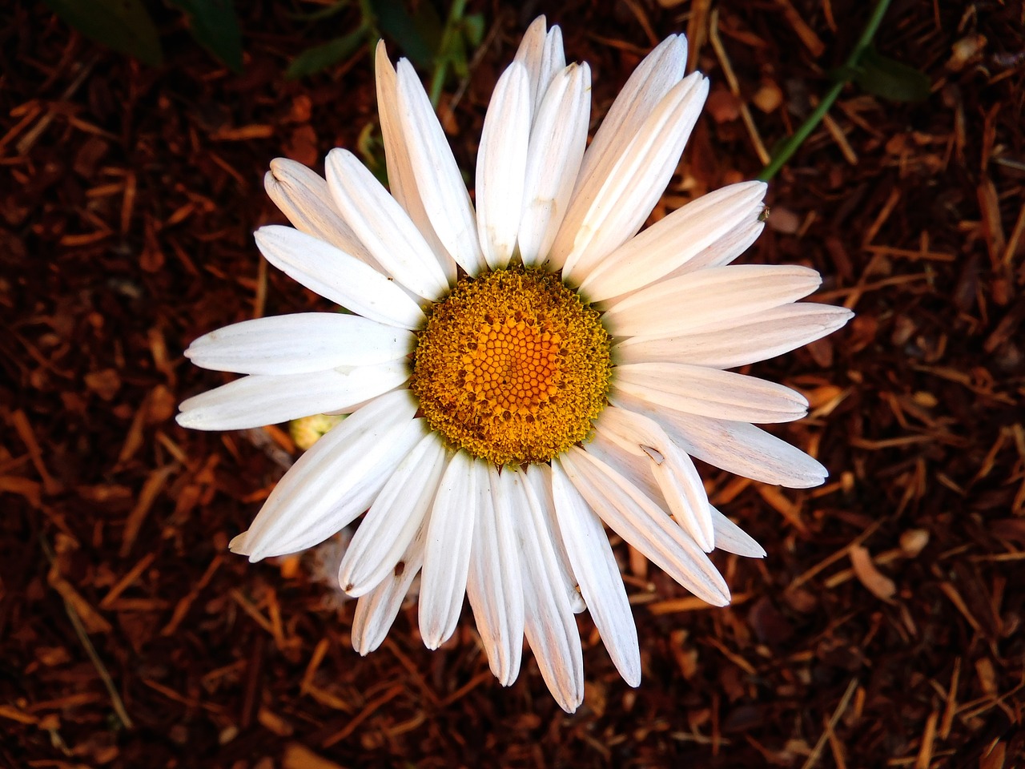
**Edge to edge, how wide is the flower disc florets seen at column 512, row 366?
A. 4.2 cm
B. 2.3 cm**
B

**Estimate the physical length of the white petal seen at column 546, row 601 from the picture.
A. 6.1 cm
B. 1.4 cm
C. 0.7 cm
D. 2.9 cm**
D

**Looking at the picture, what's the actual width of the daisy seen at column 516, row 361?
A. 13.6 cm
B. 7.4 cm**
B

**camera to the white petal seen at column 546, row 601 distance pls
A. 3.1 cm
B. 1.5 cm
C. 6.2 cm
D. 12.4 cm**
D

